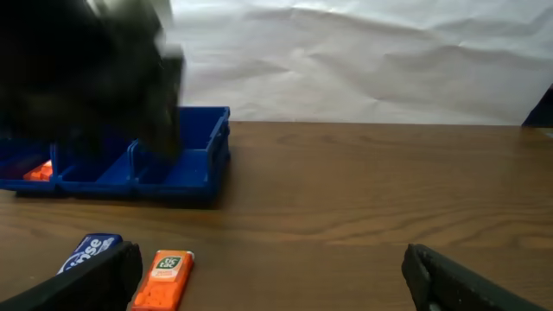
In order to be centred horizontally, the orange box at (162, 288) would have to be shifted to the right.
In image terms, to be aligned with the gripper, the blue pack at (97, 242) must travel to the right.
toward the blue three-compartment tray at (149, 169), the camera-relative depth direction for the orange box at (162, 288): farther
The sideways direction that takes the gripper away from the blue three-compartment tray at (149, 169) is right.
